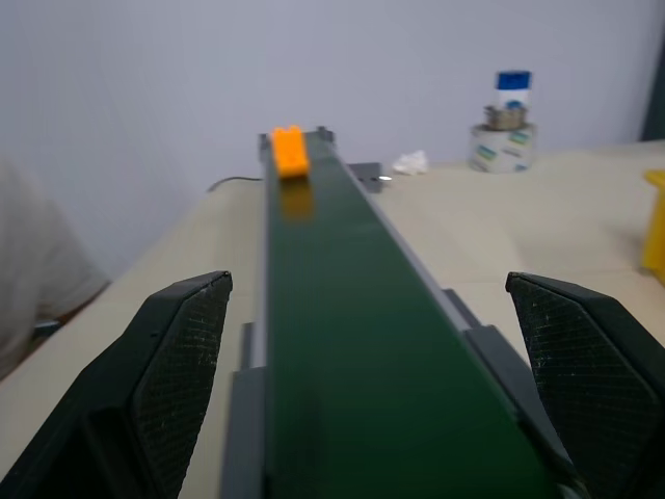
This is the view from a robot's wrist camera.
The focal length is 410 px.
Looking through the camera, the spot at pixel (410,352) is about 151mm away.
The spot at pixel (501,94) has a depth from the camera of 597mm.
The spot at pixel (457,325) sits 165mm from the camera.
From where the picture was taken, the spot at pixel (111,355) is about 65mm away.
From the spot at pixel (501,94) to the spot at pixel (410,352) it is 564mm.
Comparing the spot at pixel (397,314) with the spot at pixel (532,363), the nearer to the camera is the spot at pixel (532,363).
